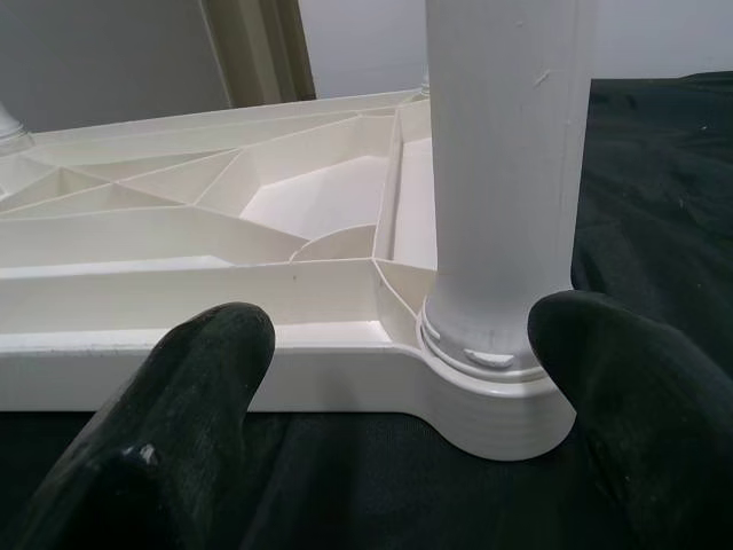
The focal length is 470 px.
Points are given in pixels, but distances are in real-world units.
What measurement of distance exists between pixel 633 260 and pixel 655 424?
187mm

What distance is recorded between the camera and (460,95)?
0.10m

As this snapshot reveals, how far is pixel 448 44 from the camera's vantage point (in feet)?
0.31

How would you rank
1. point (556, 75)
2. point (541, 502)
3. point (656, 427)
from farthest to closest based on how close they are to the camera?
1. point (541, 502)
2. point (556, 75)
3. point (656, 427)

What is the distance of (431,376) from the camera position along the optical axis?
0.453 feet

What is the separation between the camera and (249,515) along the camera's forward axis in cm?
13.4

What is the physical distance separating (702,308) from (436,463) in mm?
132

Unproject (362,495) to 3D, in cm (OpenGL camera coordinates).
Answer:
(-0.1, -6.6, -13.6)

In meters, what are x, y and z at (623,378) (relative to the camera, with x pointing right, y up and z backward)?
(0.039, -0.017, -0.071)

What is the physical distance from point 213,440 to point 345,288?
4.17 inches

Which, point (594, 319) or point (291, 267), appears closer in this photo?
point (594, 319)

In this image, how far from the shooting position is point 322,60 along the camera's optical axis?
49.8cm

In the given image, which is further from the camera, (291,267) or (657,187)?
(657,187)

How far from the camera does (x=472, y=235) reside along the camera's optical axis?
11.1cm

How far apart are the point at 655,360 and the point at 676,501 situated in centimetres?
1.9

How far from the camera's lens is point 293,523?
13.1 cm

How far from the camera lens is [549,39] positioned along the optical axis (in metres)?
0.09

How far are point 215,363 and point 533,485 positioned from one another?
0.334ft

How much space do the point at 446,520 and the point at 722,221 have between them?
9.10 inches

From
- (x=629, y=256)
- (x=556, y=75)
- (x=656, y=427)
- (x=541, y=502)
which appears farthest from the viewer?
(x=629, y=256)

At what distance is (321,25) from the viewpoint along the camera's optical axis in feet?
1.58

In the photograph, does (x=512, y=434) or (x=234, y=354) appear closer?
(x=234, y=354)

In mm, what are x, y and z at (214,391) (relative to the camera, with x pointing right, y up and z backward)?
(-23, -18, -70)
